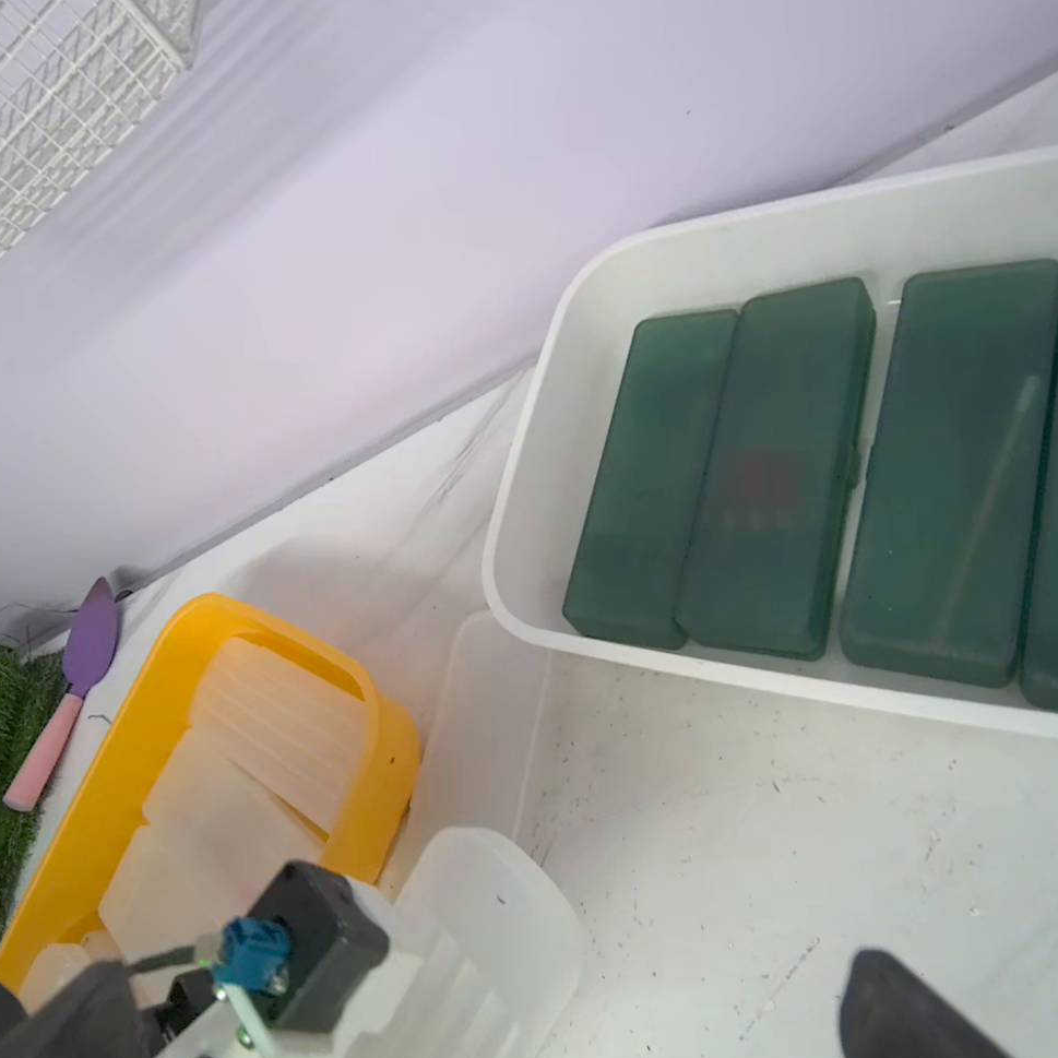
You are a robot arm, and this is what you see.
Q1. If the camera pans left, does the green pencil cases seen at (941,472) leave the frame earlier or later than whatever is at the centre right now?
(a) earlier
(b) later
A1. (a) earlier

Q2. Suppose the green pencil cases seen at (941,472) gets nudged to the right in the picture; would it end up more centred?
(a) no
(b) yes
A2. (a) no

